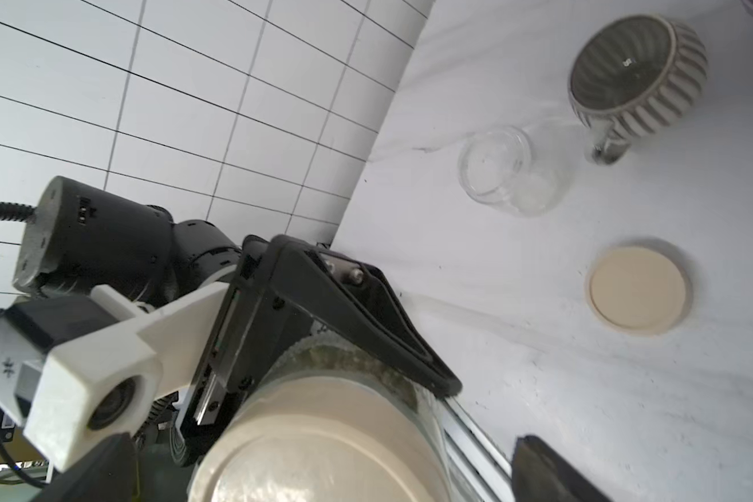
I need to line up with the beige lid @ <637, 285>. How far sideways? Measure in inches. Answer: right by 11.8 inches
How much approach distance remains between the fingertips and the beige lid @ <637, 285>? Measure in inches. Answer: approximately 9.8 inches
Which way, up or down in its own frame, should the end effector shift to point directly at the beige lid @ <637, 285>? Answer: down
